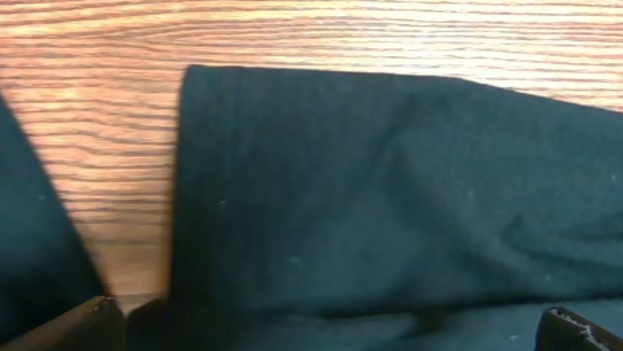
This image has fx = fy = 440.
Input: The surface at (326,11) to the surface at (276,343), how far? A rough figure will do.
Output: 129 mm.
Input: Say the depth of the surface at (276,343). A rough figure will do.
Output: 155 mm.
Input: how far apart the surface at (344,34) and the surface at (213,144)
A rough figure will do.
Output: 68 mm.
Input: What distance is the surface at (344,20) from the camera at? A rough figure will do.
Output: 176 mm.
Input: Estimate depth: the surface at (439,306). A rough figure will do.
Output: 159 mm.
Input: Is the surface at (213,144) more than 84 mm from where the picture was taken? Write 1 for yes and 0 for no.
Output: 1
